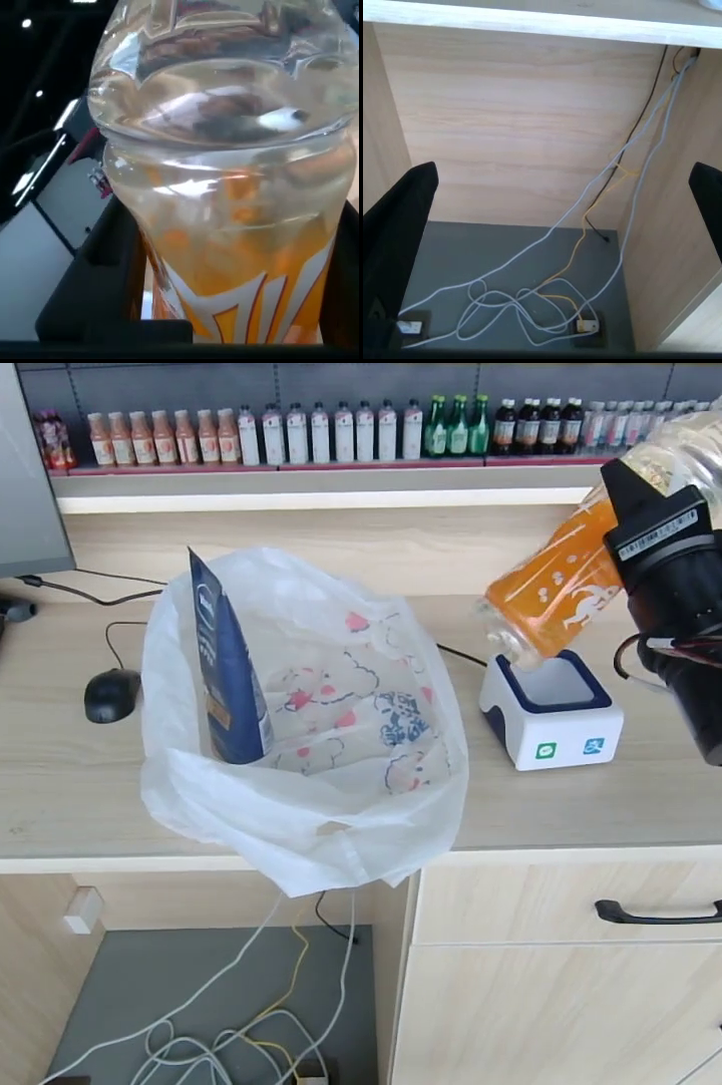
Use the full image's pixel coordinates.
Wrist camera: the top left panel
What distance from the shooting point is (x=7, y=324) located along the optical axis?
0.806 meters

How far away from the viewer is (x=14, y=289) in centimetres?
77.1

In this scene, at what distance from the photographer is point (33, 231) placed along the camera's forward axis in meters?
0.693

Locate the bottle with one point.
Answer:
[230, 200]

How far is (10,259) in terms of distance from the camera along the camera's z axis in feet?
2.439

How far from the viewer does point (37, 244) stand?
71.2cm
